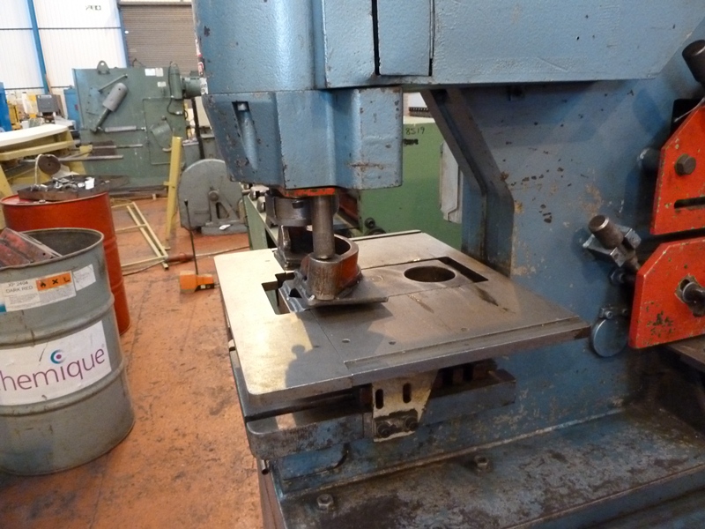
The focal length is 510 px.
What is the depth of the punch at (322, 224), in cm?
107.3
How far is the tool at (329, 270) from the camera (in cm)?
116.9
